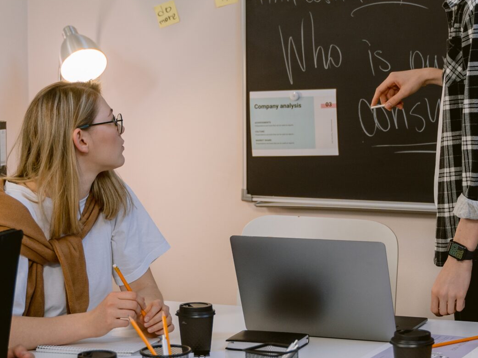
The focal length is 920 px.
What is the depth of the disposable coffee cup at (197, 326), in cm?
174.1
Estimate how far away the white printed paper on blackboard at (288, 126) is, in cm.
326.8
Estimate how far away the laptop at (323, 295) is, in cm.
177.4
